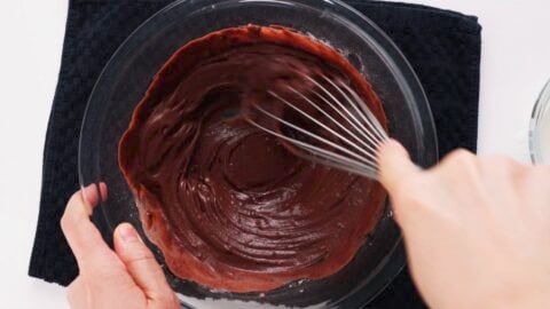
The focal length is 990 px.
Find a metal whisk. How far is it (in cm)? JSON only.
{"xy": [330, 126], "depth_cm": 65.5}
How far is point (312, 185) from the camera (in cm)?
67.2
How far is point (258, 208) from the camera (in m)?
0.684
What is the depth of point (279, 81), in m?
0.653
